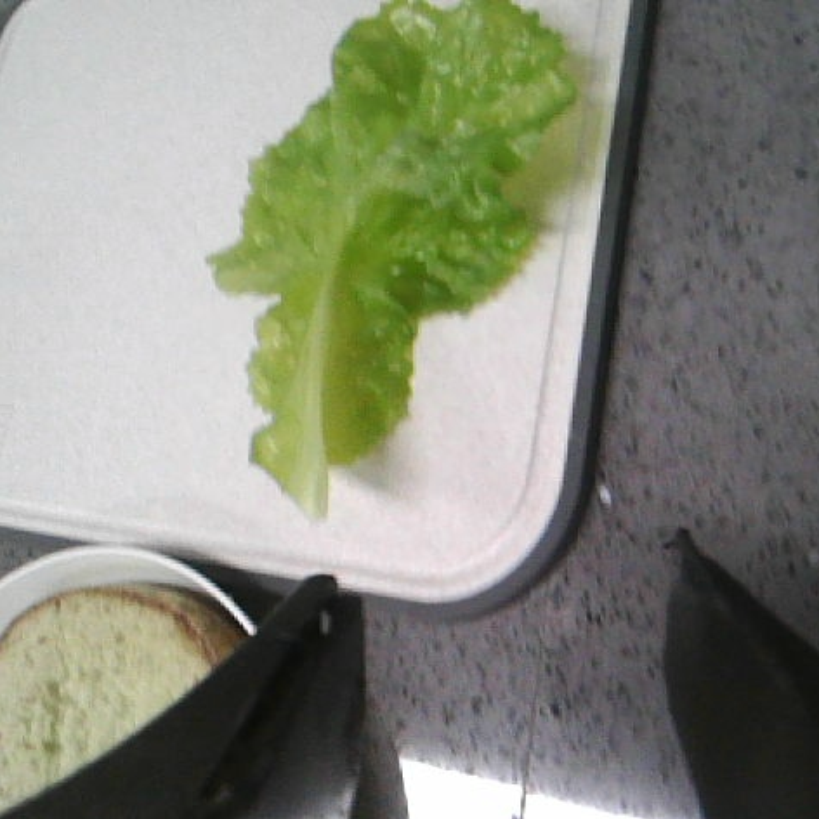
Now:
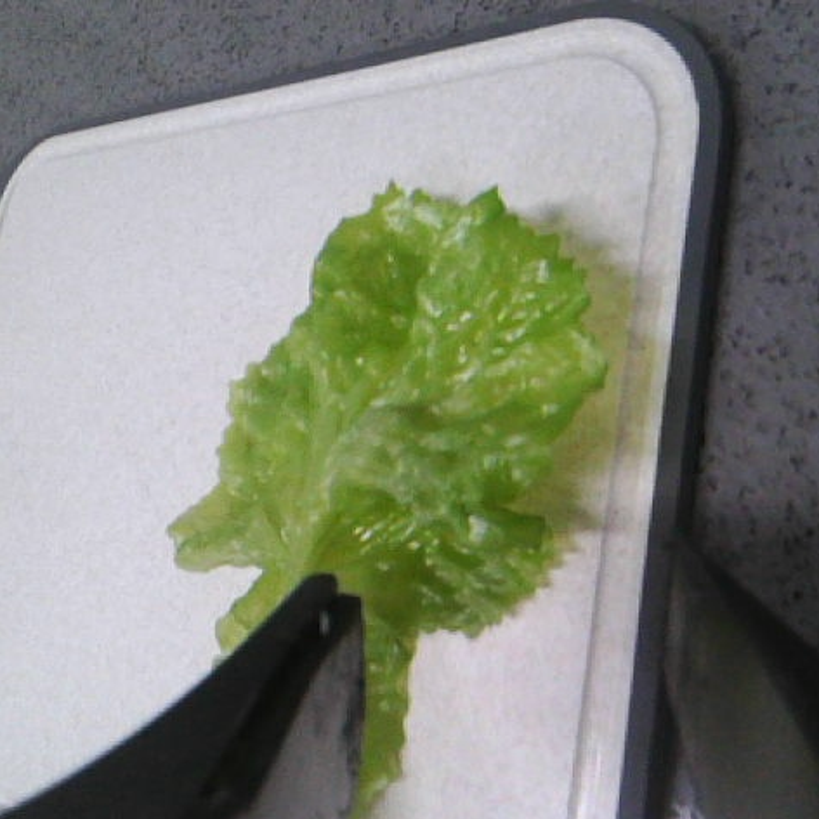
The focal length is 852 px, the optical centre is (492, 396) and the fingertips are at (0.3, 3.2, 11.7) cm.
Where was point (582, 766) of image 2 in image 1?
[547, 383]
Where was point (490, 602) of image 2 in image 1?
[478, 286]
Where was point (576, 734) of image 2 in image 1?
[543, 366]
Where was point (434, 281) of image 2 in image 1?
[442, 47]
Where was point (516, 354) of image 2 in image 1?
[505, 95]
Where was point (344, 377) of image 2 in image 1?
[360, 134]
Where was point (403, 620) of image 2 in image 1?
[411, 308]
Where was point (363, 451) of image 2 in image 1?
[389, 163]
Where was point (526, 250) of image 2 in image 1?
[514, 22]
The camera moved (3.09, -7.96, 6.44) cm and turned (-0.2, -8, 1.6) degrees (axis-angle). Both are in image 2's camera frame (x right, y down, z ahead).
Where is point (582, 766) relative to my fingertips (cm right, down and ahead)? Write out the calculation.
Match in image 1: (547, 383)
Lens distortion: small
With the camera's turn undone = (547, 383) rotated by (0.2, 8, -1.6) degrees = (668, 377)
Disparity in y = 377 - 766 = -389 px
Pixels from centre = 377 - 396 = -19 px
Depth = (focal length * move down - pixels from centre * move ahead) / disparity = (852 * (-7.96) - (-19) * 6.44) / (-389) = (-6781.92 - (-122.36)) / (-389) = -6659.56 / (-389) = 17.1 cm
Right of the camera = (x - centre x) * depth / focal length = (582 - 492) * 17.1 / 852 = 1.8 cm
Down from the camera = (y - centre y) * depth / focal length = (766 - 396) * 17.1 / 852 = 7.4 cm
Offset = (right, down, depth) - fingertips = (1.8, 7.4, 17.1) - (0.3, 3.2, 11.7) = (1.5, 4.2, 5.4) cm
If I closed now, would that point be between the fingertips? no
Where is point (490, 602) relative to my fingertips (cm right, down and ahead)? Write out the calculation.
Match in image 1: (478, 286)
Lens distortion: small
With the camera's turn undone = (478, 286) rotated by (0.2, 8, -1.6) degrees = (594, 281)
Disparity in y = 281 - 602 = -321 px
Pixels from centre = 281 - 396 = -115 px
Depth = (focal length * move down - pixels from centre * move ahead) / disparity = (852 * (-7.96) - (-115) * 6.44) / (-321) = (-6781.92 - (-740.6)) / (-321) = -6041.32 / (-321) = 18.8 cm
Right of the camera = (x - centre x) * depth / focal length = (490 - 492) * 18.8 / 852 = 0.0 cm
Down from the camera = (y - centre y) * depth / focal length = (602 - 396) * 18.8 / 852 = 4.5 cm
Offset = (right, down, depth) - fingertips = (0.0, 4.5, 18.8) - (0.3, 3.2, 11.7) = (-0.3, 1.3, 7.1) cm
If I closed now, would that point be between the fingertips? no
